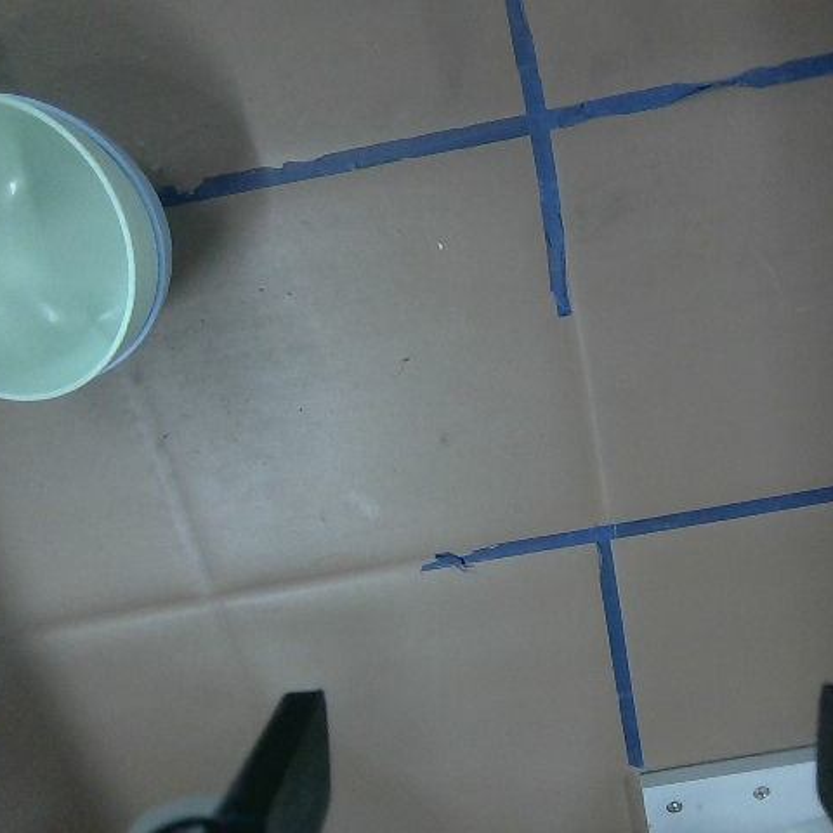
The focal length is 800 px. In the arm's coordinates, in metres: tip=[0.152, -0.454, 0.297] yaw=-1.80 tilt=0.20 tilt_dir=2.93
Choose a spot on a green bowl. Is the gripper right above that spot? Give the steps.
Green bowl: at (28, 242)
Going straight down, the gripper lands at: (529, 364)
Offset right in the image ≈ -0.259 m
Offset up in the image ≈ 0.071 m
Image right, in the arm's axes = (cos(yaw), sin(yaw)) = (cos(-1.80), sin(-1.80)) = (-0.227, -0.974)
Image up, in the arm's axes = (-sin(yaw), cos(yaw)) = (0.974, -0.227)
Move = offset right × image right + offset up × image up = -0.259 × (-0.227, -0.974) + 0.071 × (0.974, -0.227) = (0.128, 0.236) m
New position = tip + move = (0.152, -0.454) + (0.128, 0.236) = (0.280, -0.218) m
Distance to move = √(0.128² + 0.236²) = 0.268 m
Lined up (within 0.02 m)? 0.268 ≥ 0.02, so no
